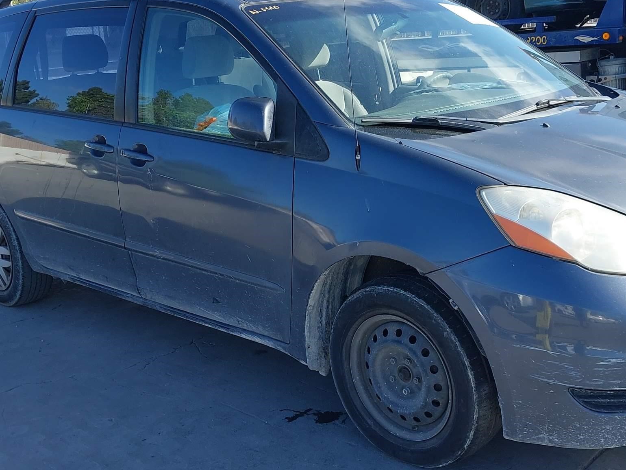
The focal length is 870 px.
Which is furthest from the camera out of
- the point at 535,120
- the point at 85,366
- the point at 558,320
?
the point at 85,366

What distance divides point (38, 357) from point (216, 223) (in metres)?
1.64

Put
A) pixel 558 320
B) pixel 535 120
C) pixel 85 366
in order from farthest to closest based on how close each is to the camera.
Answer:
1. pixel 85 366
2. pixel 535 120
3. pixel 558 320

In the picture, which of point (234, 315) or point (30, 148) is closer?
point (234, 315)

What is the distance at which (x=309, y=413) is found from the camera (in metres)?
3.91

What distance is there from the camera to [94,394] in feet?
14.1

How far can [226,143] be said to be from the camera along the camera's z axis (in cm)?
385

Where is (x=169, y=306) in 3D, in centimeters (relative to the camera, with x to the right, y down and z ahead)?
(-70, 35, 430)

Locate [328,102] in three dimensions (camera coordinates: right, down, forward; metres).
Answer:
(0.06, -0.54, 3.57)

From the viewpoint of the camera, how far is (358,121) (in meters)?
3.52

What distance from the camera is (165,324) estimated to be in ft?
17.0

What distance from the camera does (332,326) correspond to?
11.6ft

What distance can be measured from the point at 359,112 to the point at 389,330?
2.99ft

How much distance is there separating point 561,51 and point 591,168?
6085mm

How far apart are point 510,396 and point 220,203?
154 centimetres

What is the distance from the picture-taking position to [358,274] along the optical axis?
11.8 feet

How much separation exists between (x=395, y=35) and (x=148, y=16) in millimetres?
1223

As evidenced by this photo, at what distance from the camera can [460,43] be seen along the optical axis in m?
4.28

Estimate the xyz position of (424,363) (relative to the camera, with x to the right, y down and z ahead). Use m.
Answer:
(0.41, 0.48, 3.22)

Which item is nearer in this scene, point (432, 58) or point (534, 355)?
point (534, 355)

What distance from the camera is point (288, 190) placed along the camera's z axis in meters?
3.54

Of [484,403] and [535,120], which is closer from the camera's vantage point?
[484,403]

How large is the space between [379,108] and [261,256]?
0.79m
